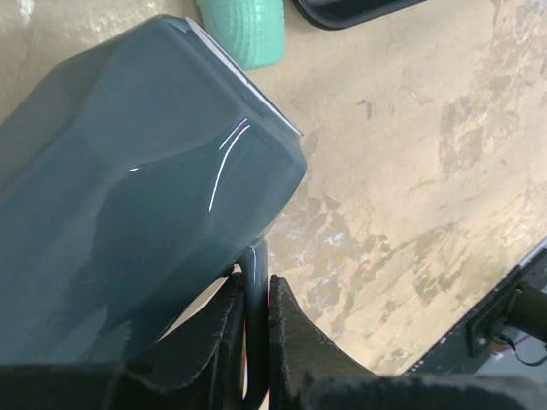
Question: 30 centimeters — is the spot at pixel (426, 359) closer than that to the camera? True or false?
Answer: false

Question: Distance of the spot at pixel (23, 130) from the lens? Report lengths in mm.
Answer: The spot at pixel (23, 130) appears at a camera distance of 100 millimeters.

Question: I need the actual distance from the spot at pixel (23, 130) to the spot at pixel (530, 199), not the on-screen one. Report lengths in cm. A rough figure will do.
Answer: The straight-line distance between the spot at pixel (23, 130) and the spot at pixel (530, 199) is 60 centimeters.

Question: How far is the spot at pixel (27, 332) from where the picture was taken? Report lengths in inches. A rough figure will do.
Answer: From the lens, the spot at pixel (27, 332) is about 4 inches away.

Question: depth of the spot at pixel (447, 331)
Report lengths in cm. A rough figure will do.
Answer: The camera sees the spot at pixel (447, 331) at a depth of 53 centimeters.

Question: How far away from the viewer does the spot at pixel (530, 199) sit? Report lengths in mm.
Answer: The spot at pixel (530, 199) sits 551 millimeters from the camera.

